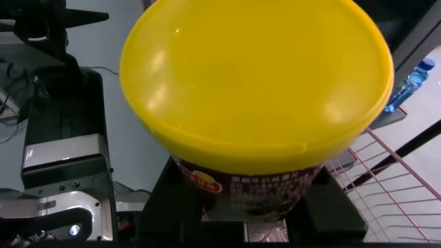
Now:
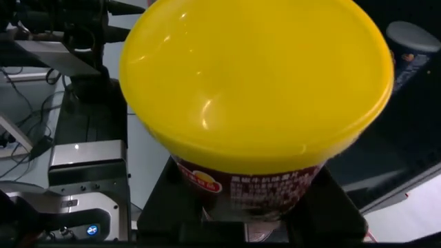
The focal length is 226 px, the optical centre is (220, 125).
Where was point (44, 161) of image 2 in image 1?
hidden
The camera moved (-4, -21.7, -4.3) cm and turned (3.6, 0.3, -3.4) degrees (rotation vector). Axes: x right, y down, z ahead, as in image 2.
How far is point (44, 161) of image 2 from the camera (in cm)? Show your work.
Same point in image 1: hidden, so can't triangulate
Estimated depth ~ 135.3 cm
